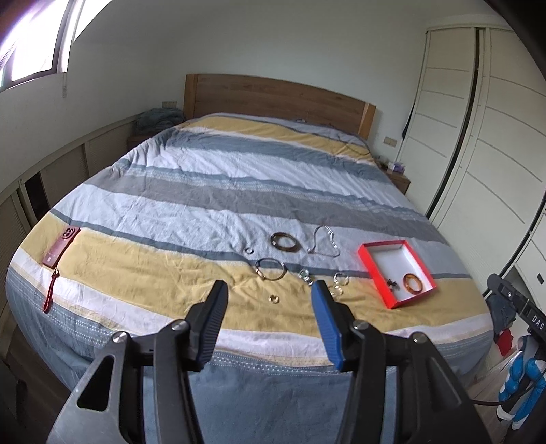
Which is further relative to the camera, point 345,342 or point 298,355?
point 298,355

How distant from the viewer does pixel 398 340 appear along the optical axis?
0.224ft

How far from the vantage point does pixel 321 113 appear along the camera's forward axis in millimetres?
1708

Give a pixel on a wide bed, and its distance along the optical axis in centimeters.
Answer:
(238, 178), 82.1 centimeters

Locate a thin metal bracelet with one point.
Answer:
(270, 269)

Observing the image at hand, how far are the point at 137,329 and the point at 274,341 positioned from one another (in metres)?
0.25

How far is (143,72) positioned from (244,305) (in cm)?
217.4

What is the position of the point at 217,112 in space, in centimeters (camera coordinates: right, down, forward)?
(-49.2, -110.7, 170.5)

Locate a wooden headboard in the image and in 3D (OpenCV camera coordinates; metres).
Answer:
(273, 93), at (0.027, -1.237, 1.616)

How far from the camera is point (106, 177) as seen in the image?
2.126ft

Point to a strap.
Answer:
[50,292]

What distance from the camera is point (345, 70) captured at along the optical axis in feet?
4.79

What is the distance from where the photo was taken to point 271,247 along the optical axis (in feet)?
1.76

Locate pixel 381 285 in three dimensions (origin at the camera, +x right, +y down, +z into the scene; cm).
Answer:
(28.2, 14.1, 46.3)

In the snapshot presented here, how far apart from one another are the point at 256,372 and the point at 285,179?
751 mm

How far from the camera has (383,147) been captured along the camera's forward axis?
76.02 inches

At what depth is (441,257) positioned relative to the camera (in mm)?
616

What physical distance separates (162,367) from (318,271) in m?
0.48

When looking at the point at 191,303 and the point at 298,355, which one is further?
the point at 191,303

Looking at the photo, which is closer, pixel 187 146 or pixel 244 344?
pixel 244 344

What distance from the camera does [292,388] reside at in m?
0.26
